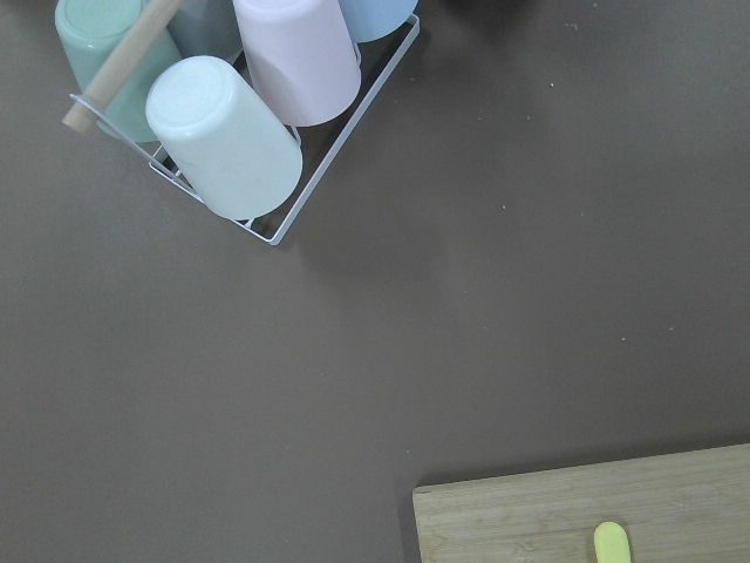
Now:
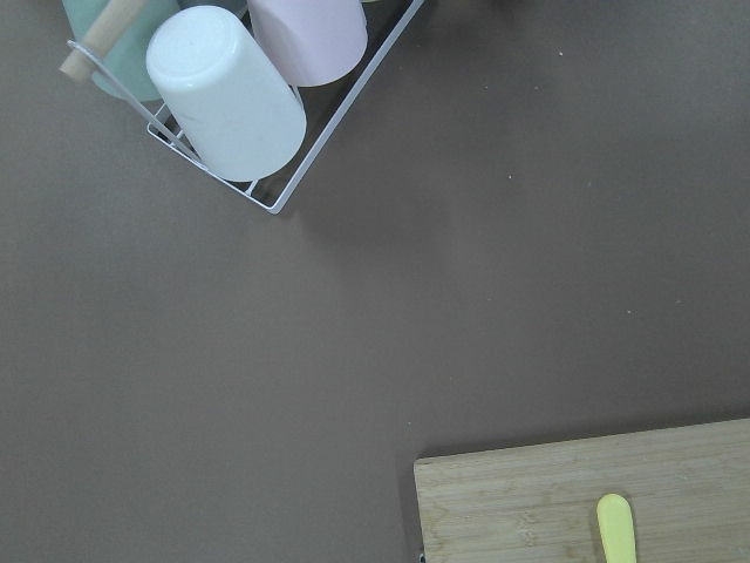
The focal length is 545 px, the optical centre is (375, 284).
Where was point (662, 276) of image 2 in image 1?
[656, 303]
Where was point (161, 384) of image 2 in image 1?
[164, 414]
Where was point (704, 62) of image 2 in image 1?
[694, 91]
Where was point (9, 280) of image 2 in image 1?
[17, 313]
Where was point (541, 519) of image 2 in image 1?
[539, 546]
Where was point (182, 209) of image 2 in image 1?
[183, 242]
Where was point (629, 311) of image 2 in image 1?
[624, 338]
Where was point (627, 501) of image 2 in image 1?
[623, 528]
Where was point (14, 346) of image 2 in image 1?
[21, 378]
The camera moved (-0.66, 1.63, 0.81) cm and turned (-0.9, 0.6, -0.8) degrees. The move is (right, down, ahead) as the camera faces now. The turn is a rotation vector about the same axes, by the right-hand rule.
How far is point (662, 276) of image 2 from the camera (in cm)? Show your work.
Same point in image 1: (656, 303)
Lens distortion: small
With the camera's turn undone = (656, 303) rotated by (0.9, -0.6, 0.8) degrees = (648, 298)
Parallax in y = 298 - 276 = 22 px
Pixels from centre = 298 - 284 = 14 px
Depth = (focal length · move down - pixels from centre · move ahead) / parallax = (545 · 1.63 - 14 · 0.81) / 22 = (888.35 - 11.34) / 22 = 877.01 / 22 = 39.9 cm
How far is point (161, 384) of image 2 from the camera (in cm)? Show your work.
Same point in image 1: (164, 414)
Lens distortion: small
With the camera's turn undone = (164, 414) rotated by (0.9, -0.6, 0.8) degrees = (156, 403)
Parallax in y = 403 - 384 = 19 px
Pixels from centre = 403 - 284 = 119 px
Depth = (focal length · move down - pixels from centre · move ahead) / parallax = (545 · 1.63 - 119 · 0.81) / 19 = (888.35 - 96.39) / 19 = 791.96 / 19 = 41.7 cm
